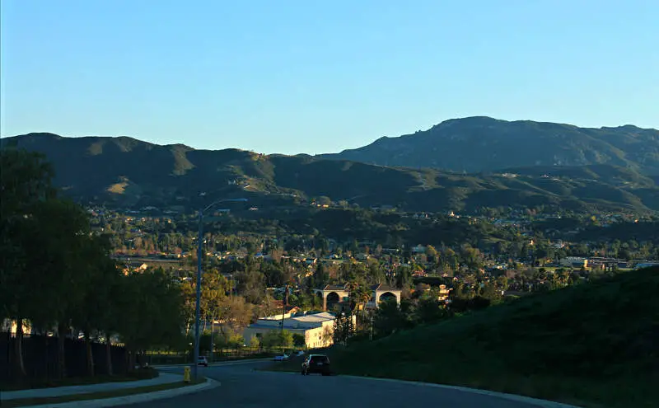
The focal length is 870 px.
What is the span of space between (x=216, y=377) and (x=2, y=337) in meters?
22.6

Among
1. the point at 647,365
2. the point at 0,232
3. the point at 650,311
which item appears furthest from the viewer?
the point at 650,311

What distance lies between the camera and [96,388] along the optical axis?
109 feet

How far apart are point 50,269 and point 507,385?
20.5m

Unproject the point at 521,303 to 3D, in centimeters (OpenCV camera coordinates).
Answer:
(1447, 750, 6556)

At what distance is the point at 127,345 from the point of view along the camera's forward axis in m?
52.9

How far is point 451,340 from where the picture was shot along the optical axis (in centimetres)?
5922

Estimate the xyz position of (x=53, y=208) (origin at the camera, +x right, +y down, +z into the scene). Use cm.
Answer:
(-955, 14, 3022)

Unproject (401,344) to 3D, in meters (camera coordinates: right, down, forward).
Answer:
(5.34, 10.37, 64.56)

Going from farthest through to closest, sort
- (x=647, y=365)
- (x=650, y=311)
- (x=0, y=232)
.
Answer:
(x=650, y=311) > (x=647, y=365) > (x=0, y=232)

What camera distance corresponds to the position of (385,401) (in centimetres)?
2995

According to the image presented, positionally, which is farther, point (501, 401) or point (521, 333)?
point (521, 333)

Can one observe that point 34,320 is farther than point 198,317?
No

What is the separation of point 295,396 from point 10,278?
10766mm

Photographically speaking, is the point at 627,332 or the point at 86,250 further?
the point at 627,332

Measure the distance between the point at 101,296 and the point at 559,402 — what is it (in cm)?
2202

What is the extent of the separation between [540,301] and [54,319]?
39914mm

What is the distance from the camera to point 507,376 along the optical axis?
4391 cm

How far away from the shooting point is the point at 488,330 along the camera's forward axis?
58125mm

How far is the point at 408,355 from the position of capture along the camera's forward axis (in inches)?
2328

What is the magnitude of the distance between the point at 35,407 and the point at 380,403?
445 inches

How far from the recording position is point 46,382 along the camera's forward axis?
32.4 m

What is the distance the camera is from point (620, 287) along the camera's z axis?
5700 cm
